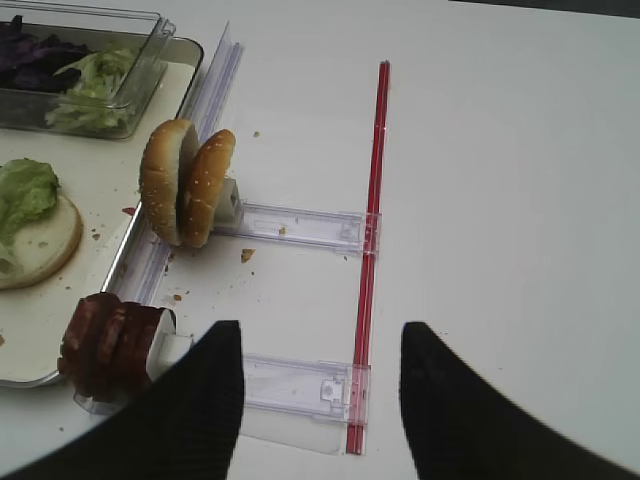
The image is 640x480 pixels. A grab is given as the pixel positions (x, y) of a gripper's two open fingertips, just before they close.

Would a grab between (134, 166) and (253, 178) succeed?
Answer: Yes

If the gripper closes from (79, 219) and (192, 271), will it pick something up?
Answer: No

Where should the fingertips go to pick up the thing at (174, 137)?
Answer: [[133, 183], [248, 162]]

